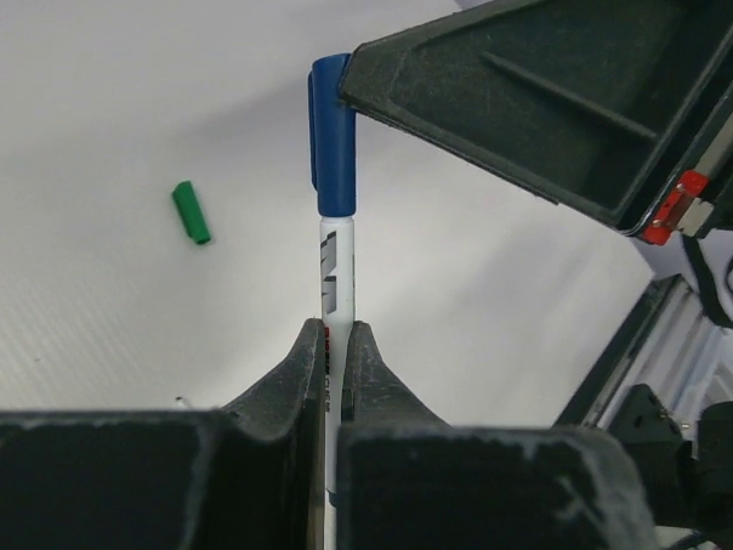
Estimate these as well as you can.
Next, the distance between the point at (x=195, y=387) and the point at (x=710, y=532). (Unit: cm) Number only. 34.3
Next, the distance between the point at (x=205, y=373) and the point at (x=534, y=130). (Unit: cm) Number only. 22.9
Next, the distance between the point at (x=466, y=293) and the point at (x=236, y=318). (Unit: cm) Number only. 19.6
